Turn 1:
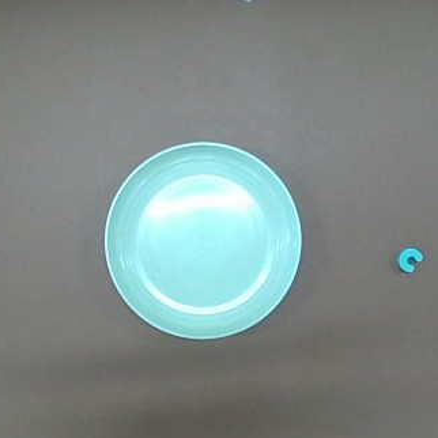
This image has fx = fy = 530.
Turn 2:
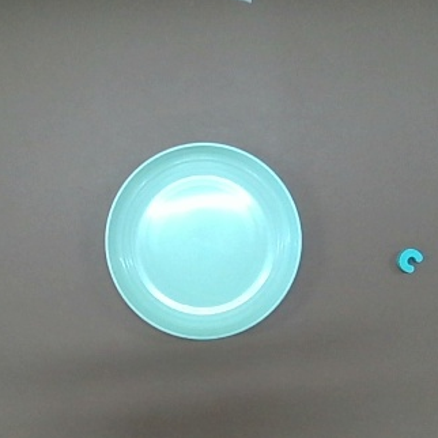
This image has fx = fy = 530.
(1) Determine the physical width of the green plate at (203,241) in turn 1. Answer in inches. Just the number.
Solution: 7.8
